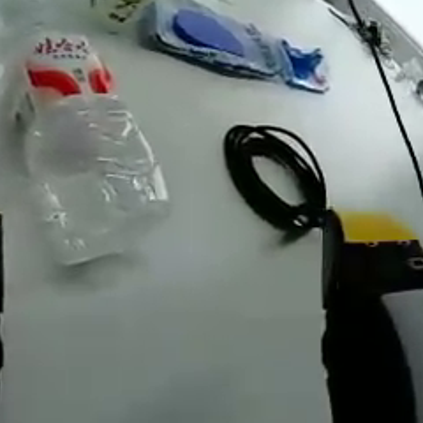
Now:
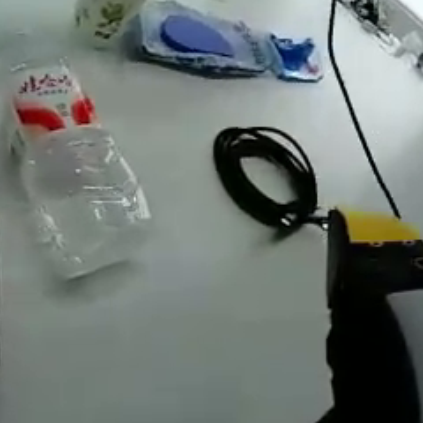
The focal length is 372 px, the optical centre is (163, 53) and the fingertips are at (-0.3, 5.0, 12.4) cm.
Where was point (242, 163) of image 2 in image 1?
[254, 162]
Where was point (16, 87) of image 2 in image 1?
[30, 48]
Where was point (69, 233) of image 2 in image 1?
[74, 213]
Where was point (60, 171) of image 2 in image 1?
[70, 144]
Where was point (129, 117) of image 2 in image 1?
[141, 101]
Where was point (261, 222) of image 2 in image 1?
[271, 224]
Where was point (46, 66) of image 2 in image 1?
[63, 31]
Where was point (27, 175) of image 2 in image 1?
[31, 148]
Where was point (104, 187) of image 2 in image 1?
[119, 164]
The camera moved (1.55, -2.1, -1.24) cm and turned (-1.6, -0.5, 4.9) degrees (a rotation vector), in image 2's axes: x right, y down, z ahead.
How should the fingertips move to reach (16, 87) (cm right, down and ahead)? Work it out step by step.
In image 1: (30, 48)
Lens distortion: large, but it mostly cancels out here
Without the rotation = (30, 48) rotated by (1.6, 0.5, -4.9) degrees = (33, 49)
Parallax in y = 49 - 87 = -38 px
Pixels from centre = 49 - 53 = -4 px
Depth = (focal length · move down - pixels from centre · move ahead) / parallax = (372 · (-2.1) - (-4) · (-1.24)) / (-38) = (-781.2 - 4.96) / (-38) = -786.16 / (-38) = 20.7 cm
Right of the camera ≈ -8.6 cm
Down from the camera ≈ 2.0 cm
Offset = (right, down, depth) - fingertips = (-8.6, 2.0, 20.7) - (-0.3, 5.0, 12.4) = (-8.3, -3.0, 8.3) cm
If I closed now, would that point be between the fingertips? no
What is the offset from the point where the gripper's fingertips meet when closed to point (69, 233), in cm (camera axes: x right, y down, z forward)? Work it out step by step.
In image 1: (74, 213)
Lens distortion: too large to triangulate
Estimated depth ≈ 17.4 cm
Right of the camera ≈ -4.9 cm
Down from the camera ≈ 9.4 cm
Offset = (right, down, depth) - fingertips = (-4.9, 9.4, 17.4) - (-0.3, 5.0, 12.4) = (-4.6, 4.4, 5.0) cm
If I closed now, would that point be between the fingertips? no
